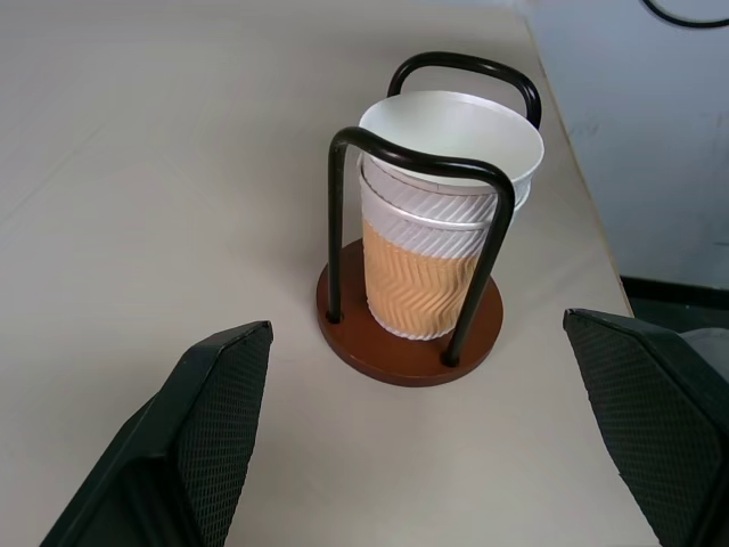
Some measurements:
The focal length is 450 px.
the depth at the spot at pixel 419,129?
19.3 centimetres
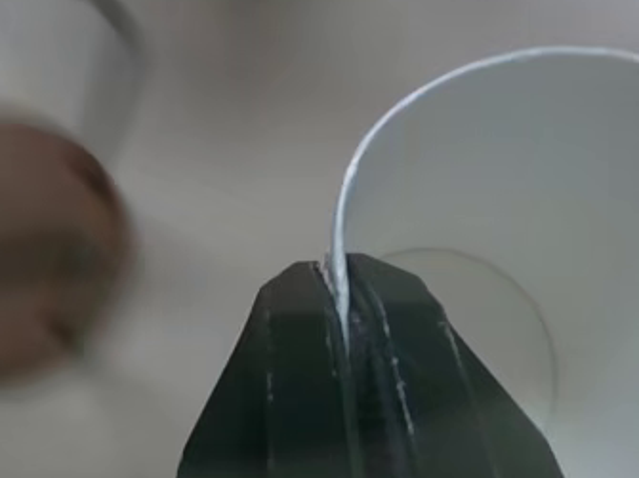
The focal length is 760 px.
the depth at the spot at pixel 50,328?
27.6 centimetres
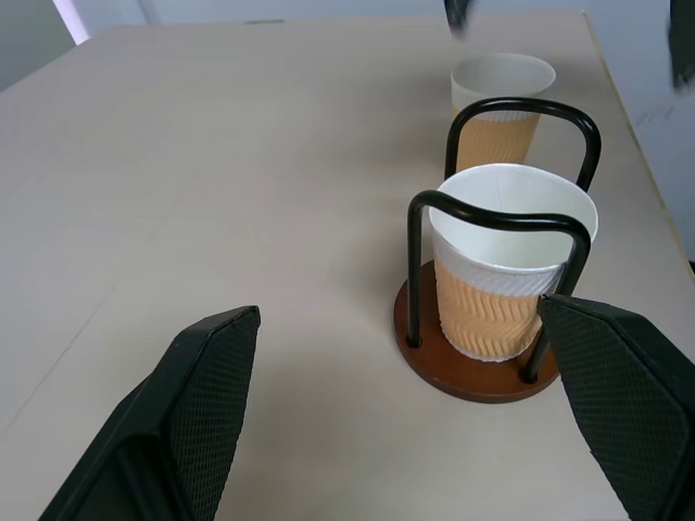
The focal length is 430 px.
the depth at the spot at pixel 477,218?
15.1 centimetres
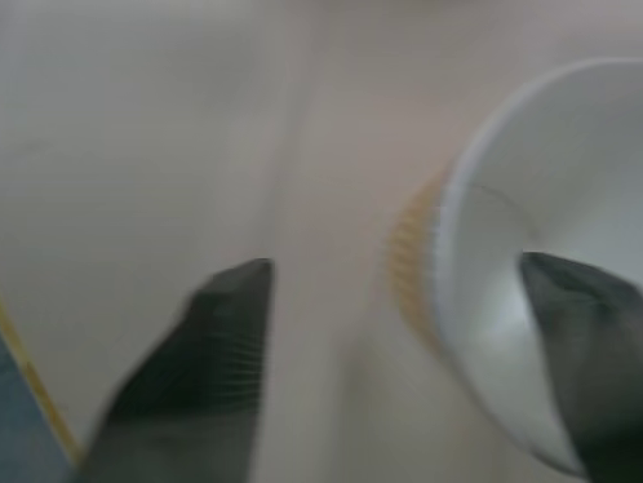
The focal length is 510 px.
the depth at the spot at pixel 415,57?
17.6 centimetres
